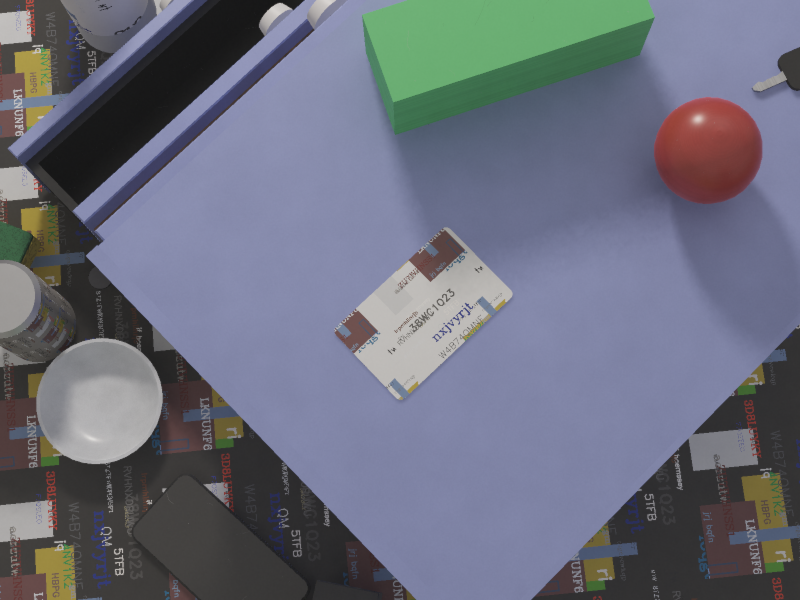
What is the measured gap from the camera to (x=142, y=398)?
3.897 ft

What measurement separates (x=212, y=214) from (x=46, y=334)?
1.459 ft

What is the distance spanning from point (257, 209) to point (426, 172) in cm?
9.6

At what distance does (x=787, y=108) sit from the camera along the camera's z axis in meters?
0.75

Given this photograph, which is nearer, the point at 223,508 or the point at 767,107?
the point at 767,107

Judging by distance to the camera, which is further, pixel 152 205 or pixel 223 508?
pixel 223 508

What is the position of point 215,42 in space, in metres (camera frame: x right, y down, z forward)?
(-0.170, -0.237, 1.231)

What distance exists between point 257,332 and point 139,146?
55.3 centimetres

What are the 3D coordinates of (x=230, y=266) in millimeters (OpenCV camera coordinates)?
(-93, -18, 736)

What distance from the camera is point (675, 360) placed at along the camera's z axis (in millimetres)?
721

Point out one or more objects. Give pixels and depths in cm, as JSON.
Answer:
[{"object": "block", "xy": [491, 50], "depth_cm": 70.6}, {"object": "card", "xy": [423, 313], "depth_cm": 72.7}]

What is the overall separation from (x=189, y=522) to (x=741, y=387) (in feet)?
1.64

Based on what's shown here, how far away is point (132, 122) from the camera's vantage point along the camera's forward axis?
1.23 m

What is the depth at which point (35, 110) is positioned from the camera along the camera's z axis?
125.3cm

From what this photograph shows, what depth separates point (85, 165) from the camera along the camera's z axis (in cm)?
121.8

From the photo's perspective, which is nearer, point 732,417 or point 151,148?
point 151,148

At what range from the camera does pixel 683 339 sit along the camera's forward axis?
2.372 ft

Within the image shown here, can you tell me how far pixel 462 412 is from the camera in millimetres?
716
